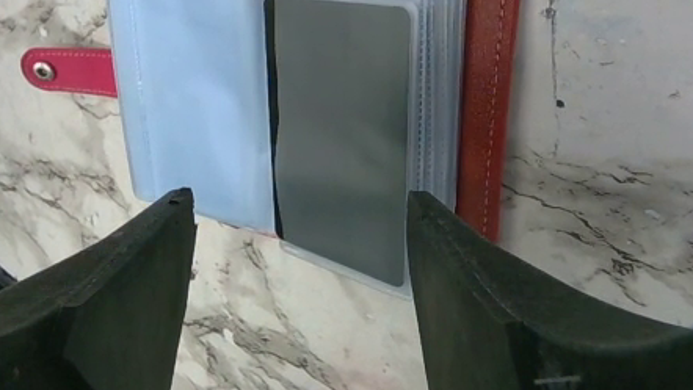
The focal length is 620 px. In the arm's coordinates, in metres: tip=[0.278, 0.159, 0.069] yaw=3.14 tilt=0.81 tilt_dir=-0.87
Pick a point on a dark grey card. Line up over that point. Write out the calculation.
Dark grey card: at (337, 55)
Going straight down, the gripper lands at: (381, 157)
Offset right in the picture ≈ -0.015 m
Offset up in the picture ≈ 0.029 m
Picture right, in the arm's axes = (cos(yaw), sin(yaw)) = (cos(3.14), sin(3.14)) = (-1.000, 0.002)
Picture up, in the arm's axes = (-sin(yaw), cos(yaw)) = (-0.002, -1.000)
Move = offset right × picture right + offset up × picture up = -0.015 × (-1.000, 0.002) + 0.029 × (-0.002, -1.000) = (0.015, -0.029) m
Target = tip + move = (0.278, 0.159) + (0.015, -0.029) = (0.293, 0.130) m
Length of the move = √(0.015² + (-0.029)²) = 0.033 m
Lined up before moving (within 0.02 m)? 0.033 ≥ 0.02, so no
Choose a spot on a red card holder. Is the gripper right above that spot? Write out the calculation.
Red card holder: at (72, 71)
Going straight down, the gripper lands at: (381, 157)
Offset right in the picture ≈ -0.158 m
Offset up in the picture ≈ 0.010 m
Picture right, in the arm's axes = (cos(yaw), sin(yaw)) = (cos(3.14), sin(3.14)) = (-1.000, 0.002)
Picture up, in the arm's axes = (-sin(yaw), cos(yaw)) = (-0.002, -1.000)
Move = offset right × picture right + offset up × picture up = -0.158 × (-1.000, 0.002) + 0.010 × (-0.002, -1.000) = (0.158, -0.010) m
Target = tip + move = (0.278, 0.159) + (0.158, -0.010) = (0.436, 0.149) m
Length of the move = √(0.158² + (-0.010)²) = 0.158 m
Lined up (within 0.02 m)? 0.158 ≥ 0.02, so no
